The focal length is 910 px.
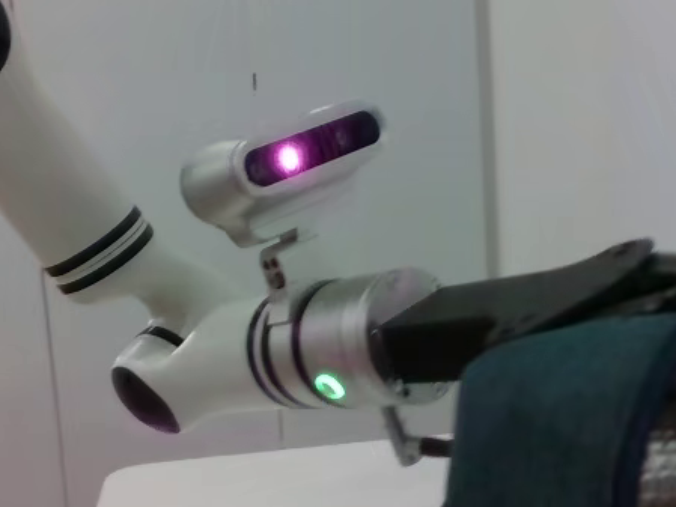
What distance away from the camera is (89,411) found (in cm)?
123.5

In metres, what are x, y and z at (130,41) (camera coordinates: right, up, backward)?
(-0.275, 0.281, -1.207)

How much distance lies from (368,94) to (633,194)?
44.6cm

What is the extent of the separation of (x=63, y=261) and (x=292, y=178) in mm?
146

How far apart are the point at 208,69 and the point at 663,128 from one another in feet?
2.020

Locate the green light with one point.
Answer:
(325,387)

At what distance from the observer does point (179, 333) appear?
471mm

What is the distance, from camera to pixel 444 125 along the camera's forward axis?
1246 mm

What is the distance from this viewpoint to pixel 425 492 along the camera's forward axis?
0.649 m

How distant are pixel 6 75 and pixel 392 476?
0.409m

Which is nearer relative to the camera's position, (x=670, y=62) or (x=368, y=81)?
(x=670, y=62)

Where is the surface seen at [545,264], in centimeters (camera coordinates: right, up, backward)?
(25.2, -1.3, -111.1)

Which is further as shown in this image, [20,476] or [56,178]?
[20,476]

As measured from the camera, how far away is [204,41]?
1217mm

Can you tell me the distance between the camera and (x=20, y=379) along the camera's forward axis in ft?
4.016

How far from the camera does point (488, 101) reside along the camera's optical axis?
124.3 cm

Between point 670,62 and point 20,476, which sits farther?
point 20,476

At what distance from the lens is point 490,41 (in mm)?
1223
